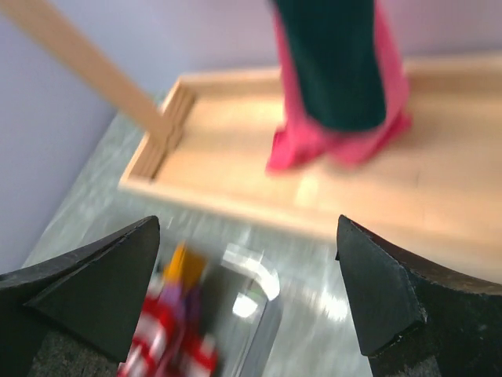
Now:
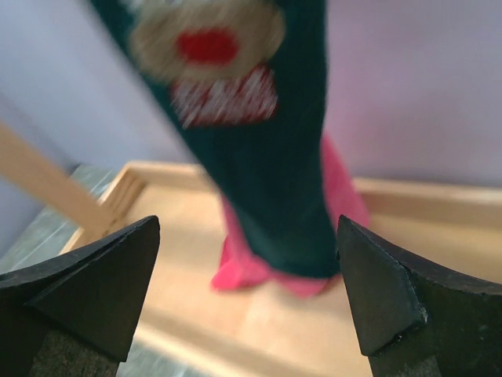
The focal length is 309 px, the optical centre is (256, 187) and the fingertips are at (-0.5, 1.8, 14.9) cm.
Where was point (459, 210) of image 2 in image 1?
[495, 80]
